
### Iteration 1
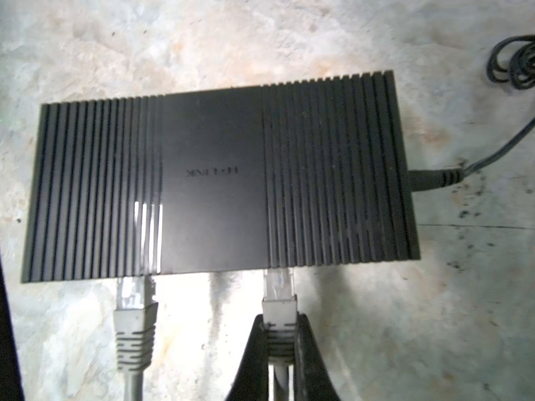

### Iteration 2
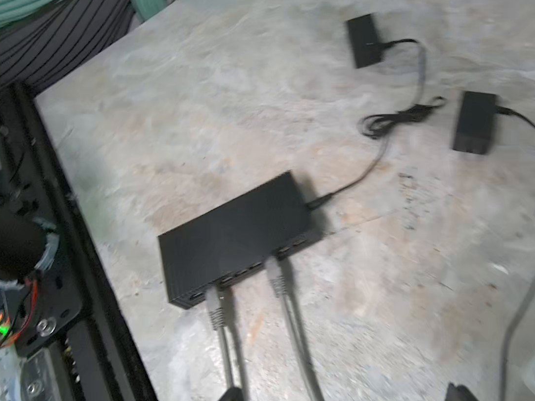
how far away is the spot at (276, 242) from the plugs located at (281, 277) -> 2.8 centimetres
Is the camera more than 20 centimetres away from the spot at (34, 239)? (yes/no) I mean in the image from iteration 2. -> yes
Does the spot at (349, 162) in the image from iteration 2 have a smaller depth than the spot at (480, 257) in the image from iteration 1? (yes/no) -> no
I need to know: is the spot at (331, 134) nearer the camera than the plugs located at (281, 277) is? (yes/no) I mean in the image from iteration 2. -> no
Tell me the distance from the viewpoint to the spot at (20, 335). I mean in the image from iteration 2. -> 37.2 centimetres
